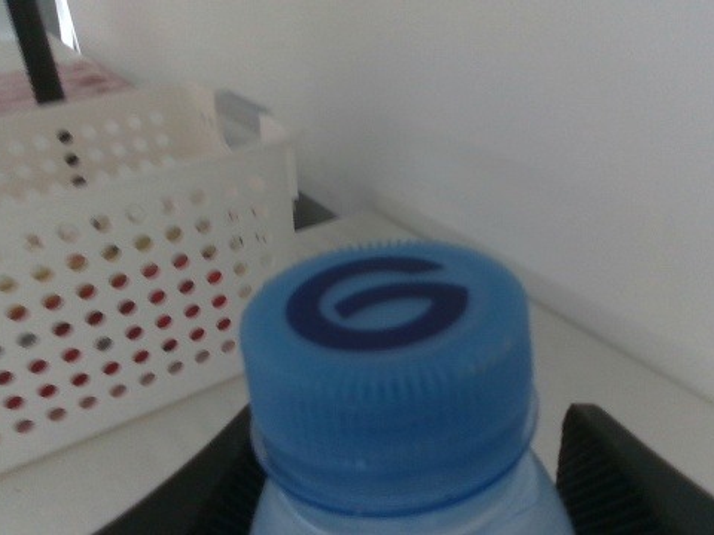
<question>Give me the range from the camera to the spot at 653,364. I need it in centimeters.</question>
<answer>Around 38.3 cm</answer>
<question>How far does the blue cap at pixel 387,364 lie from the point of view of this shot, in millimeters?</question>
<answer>Around 89 mm</answer>
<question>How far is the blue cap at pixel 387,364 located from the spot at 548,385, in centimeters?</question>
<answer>Around 30.5 cm</answer>
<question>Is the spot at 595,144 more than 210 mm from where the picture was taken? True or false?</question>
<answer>True</answer>
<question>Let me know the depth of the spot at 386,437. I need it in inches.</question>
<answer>Around 3.3 in</answer>
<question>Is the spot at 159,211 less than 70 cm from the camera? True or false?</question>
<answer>True</answer>
